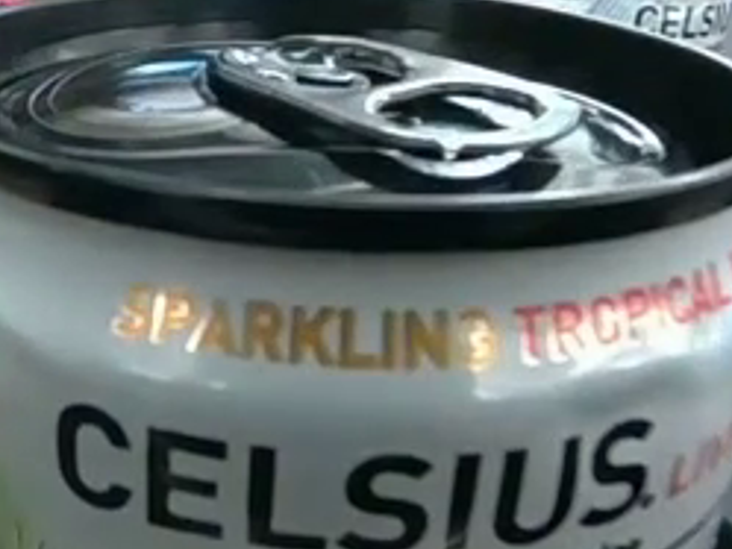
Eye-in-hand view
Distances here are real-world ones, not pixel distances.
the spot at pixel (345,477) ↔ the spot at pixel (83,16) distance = 48 mm
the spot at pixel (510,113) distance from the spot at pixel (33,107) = 34 mm
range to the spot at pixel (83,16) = 75 mm
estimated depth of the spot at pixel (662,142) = 72 mm
